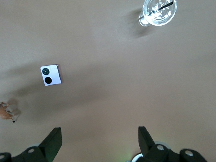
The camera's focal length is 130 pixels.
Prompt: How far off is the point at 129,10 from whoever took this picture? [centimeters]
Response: Roughly 50.4 cm

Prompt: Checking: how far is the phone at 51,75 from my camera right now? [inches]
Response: Roughly 21.8 in

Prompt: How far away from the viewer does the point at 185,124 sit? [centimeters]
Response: Roughly 62.8 cm

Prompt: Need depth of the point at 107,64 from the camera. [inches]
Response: Roughly 22.0 in

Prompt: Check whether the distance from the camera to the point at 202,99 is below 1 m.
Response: Yes

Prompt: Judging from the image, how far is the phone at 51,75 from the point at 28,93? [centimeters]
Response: Roughly 15.3 cm

